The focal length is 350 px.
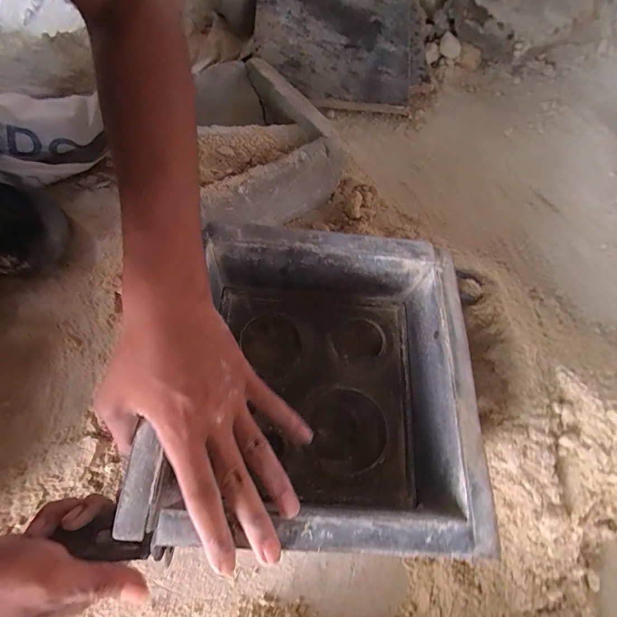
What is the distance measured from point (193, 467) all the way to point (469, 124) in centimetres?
64.6

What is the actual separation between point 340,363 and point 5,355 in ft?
1.19

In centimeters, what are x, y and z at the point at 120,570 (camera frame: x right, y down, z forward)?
(-13.0, 18.1, 24.4)

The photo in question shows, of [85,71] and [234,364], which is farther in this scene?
[85,71]

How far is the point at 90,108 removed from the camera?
1.451 ft

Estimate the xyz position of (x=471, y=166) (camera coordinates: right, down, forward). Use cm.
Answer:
(25.8, -22.3, 55.7)

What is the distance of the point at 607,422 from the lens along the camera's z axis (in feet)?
1.00

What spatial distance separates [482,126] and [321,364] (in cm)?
50.6

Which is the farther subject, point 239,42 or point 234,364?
point 239,42

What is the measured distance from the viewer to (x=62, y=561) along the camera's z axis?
0.746 feet

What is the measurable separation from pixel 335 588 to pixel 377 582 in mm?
38

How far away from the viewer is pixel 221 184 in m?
0.36

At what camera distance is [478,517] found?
0.23 meters

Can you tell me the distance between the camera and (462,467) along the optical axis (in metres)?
0.25

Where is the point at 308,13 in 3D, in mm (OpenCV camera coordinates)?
(0, -461, 551)

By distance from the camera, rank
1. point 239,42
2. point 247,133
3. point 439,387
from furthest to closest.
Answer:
point 239,42 > point 247,133 > point 439,387

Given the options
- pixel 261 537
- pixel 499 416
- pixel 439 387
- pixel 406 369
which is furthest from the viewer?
pixel 406 369

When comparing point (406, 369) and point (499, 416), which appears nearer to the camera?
point (499, 416)

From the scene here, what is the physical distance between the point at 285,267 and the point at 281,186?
11.3 cm

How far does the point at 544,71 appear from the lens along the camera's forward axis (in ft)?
2.12

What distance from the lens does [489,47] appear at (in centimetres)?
59.6

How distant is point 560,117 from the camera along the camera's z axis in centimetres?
60.0

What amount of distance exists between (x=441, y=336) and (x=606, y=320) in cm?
28.8
